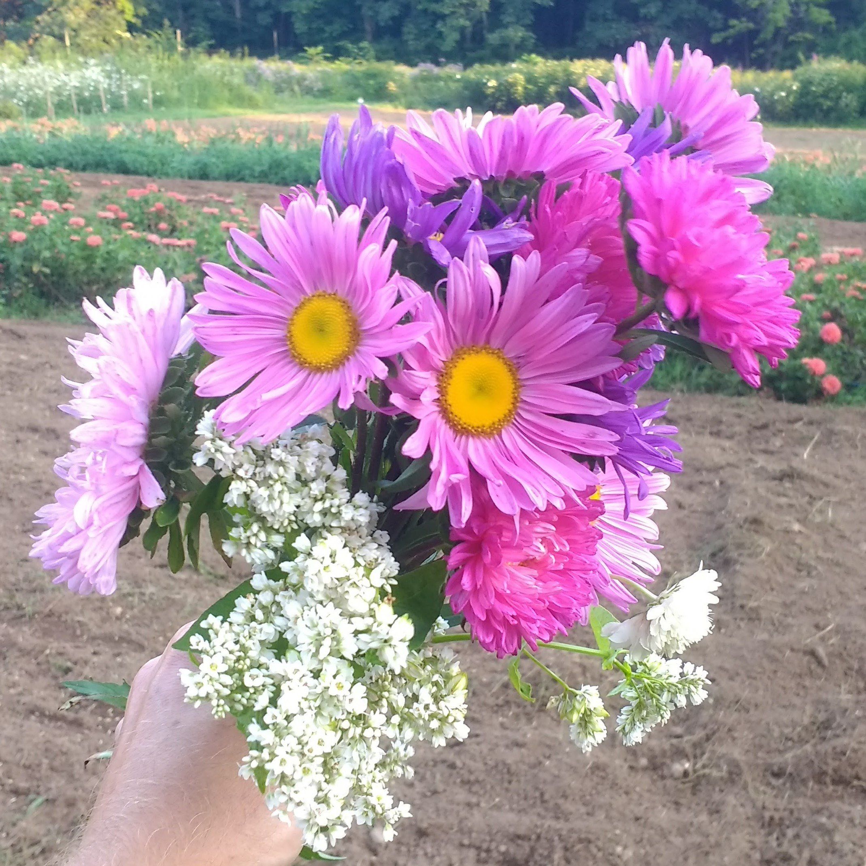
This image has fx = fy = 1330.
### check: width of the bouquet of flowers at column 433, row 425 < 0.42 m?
Yes

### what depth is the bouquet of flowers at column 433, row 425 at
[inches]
~16.6 in

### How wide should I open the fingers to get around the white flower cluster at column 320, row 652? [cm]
~8.7 cm

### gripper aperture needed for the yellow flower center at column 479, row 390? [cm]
~2.6 cm

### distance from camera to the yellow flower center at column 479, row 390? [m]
~0.437 m

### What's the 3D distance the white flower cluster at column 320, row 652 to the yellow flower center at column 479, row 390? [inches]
~3.9 in

